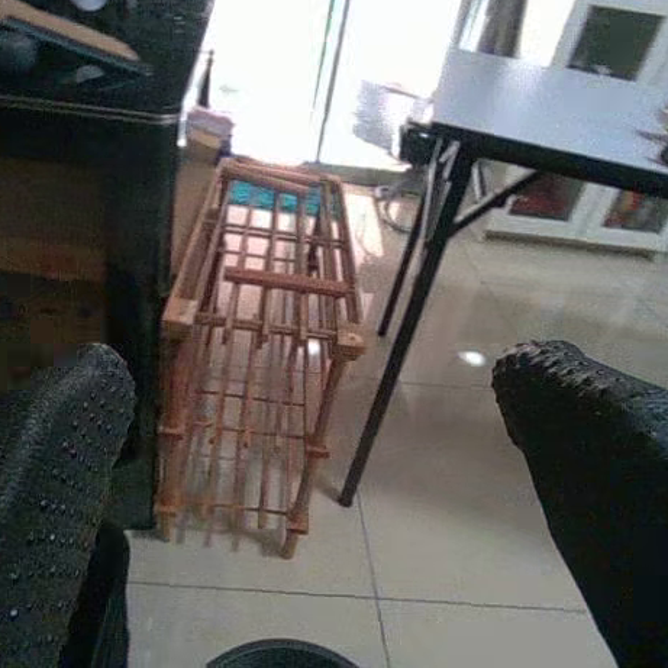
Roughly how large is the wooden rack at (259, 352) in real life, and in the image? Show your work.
Real size ~ 63.4 cm
Edge pixels: (232, 529), (289, 168)
Apparent size = sqrt((289 - 232)**2 + (529 - 168)**2) = 365 px
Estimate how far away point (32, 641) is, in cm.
6.5
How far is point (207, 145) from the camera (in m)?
1.218
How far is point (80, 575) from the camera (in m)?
0.079
